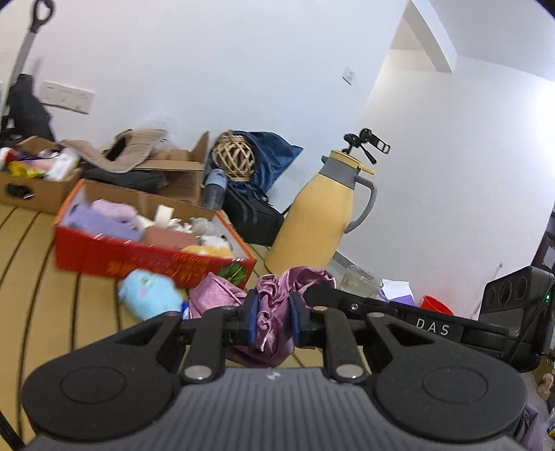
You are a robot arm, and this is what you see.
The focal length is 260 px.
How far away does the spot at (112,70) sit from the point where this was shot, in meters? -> 0.714 meters
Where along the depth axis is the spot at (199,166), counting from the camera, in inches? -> 27.3 inches
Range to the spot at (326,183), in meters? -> 0.538 meters
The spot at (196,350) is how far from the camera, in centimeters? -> 6.9 centimeters
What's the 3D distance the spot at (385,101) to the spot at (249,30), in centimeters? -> 210.5 centimeters
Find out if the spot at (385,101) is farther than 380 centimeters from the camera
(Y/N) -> N
